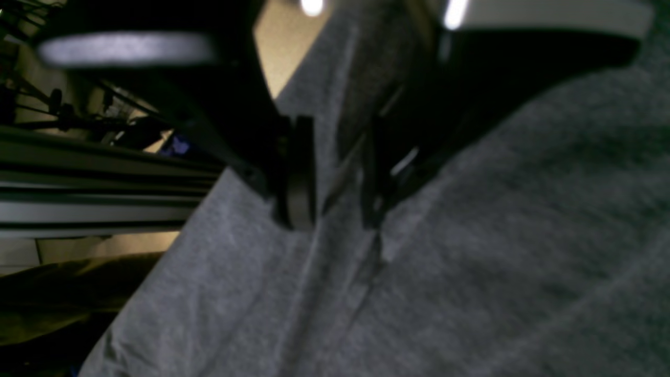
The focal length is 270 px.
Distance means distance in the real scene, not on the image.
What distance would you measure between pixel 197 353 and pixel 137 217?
6.01 inches

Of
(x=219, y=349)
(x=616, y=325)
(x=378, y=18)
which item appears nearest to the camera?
(x=616, y=325)

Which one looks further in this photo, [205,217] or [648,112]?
[205,217]

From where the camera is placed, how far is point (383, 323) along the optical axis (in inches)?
4.86

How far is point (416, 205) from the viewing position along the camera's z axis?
12.1 centimetres

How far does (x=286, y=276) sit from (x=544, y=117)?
0.137m

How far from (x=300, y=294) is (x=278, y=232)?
36 millimetres

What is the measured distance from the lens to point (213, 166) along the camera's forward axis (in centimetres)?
34.0

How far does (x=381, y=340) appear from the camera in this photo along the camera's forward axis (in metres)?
0.123

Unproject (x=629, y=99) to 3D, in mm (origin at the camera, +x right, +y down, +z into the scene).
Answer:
(98, -29, 90)

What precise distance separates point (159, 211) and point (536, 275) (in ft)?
0.993

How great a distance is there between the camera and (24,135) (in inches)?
8.07

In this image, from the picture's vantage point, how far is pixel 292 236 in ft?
0.493

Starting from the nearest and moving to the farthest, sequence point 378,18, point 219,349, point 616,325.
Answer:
1. point 616,325
2. point 378,18
3. point 219,349

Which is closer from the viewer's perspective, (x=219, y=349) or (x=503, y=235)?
(x=503, y=235)

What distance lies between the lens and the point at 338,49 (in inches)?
5.03

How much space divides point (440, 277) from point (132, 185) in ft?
0.864

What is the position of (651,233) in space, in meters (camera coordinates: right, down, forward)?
(0.100, 0.015, 0.085)

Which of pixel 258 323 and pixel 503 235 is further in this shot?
pixel 258 323

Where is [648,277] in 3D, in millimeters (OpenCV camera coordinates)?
(98, 28, 84)

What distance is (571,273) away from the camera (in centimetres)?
9.4

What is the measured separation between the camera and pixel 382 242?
0.129 meters
